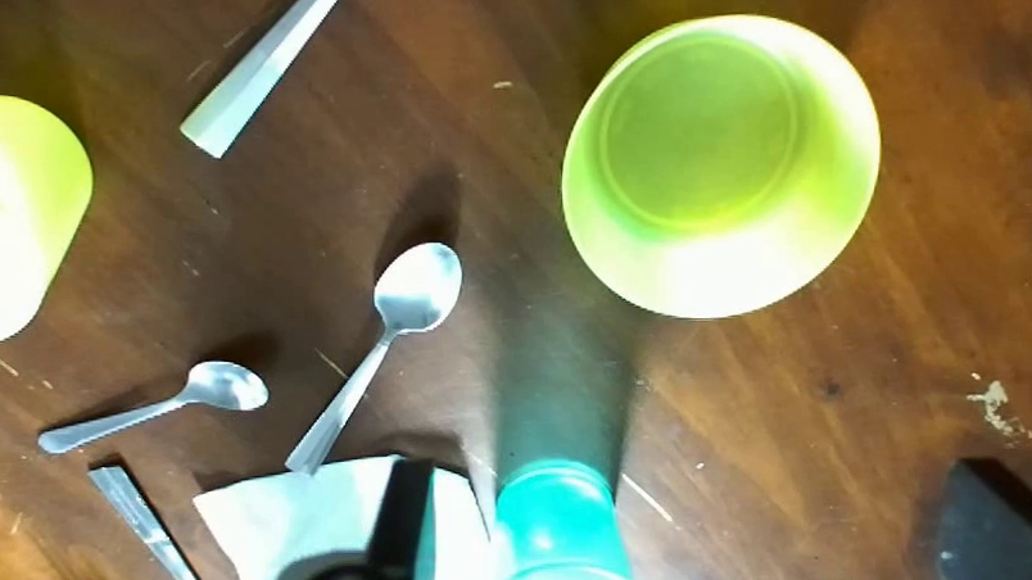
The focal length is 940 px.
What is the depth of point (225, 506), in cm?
50.7
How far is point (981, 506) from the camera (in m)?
0.147
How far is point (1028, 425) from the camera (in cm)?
49.5
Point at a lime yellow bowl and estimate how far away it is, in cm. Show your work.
Position in the image: (723, 149)
Edge pixels: (720, 17), (720, 316)
Size in the image = 316 - 17 = 299 px
Physical size ≈ 11.8 cm
Distance from the camera = focal length × physical size / size in the image = 940 × 11.8 / 299 = 37.1 cm
